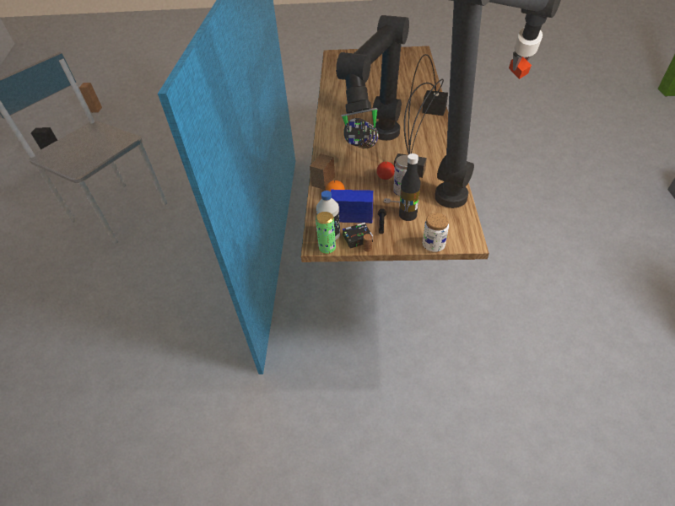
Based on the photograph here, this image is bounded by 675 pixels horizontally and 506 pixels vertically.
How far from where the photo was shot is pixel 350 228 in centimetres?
142.0

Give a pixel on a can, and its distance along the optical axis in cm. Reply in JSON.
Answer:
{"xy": [326, 232], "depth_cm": 131.5}

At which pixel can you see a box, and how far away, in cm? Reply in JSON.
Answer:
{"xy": [322, 171], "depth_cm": 154.8}

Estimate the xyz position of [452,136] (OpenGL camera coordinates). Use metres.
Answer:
(0.336, 0.341, -1.302)

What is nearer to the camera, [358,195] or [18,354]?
[358,195]

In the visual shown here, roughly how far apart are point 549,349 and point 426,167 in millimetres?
978

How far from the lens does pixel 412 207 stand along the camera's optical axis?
4.682ft

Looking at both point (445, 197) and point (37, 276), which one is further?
point (37, 276)

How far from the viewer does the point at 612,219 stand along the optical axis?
8.083ft

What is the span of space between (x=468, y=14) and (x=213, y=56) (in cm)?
73.7

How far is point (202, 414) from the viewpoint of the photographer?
1.81 metres

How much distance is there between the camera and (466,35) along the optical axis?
1.04m

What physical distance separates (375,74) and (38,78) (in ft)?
5.55

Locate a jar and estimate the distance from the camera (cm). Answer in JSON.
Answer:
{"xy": [360, 133], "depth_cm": 144.5}

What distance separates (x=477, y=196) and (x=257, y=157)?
4.592 feet

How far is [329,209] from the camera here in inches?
52.64

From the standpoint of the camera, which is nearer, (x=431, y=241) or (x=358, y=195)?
(x=431, y=241)

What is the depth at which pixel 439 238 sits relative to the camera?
4.330 feet

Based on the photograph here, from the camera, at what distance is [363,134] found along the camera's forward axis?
1443mm

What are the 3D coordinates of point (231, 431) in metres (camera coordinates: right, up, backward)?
(-0.416, -0.701, -1.754)
